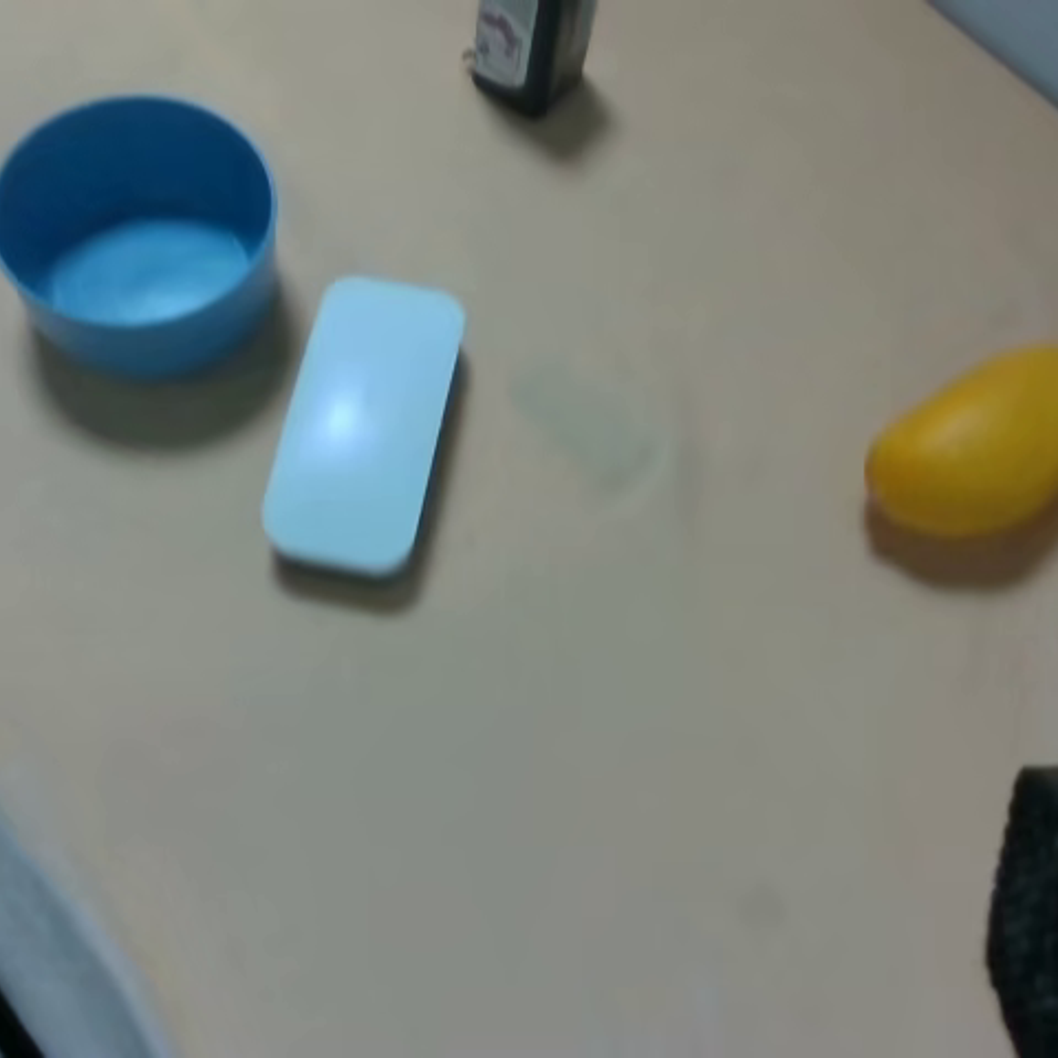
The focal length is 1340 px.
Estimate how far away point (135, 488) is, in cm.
54.1
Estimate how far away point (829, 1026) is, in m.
0.466
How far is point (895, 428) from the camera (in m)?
0.529
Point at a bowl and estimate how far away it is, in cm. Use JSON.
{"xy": [135, 221], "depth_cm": 59.1}
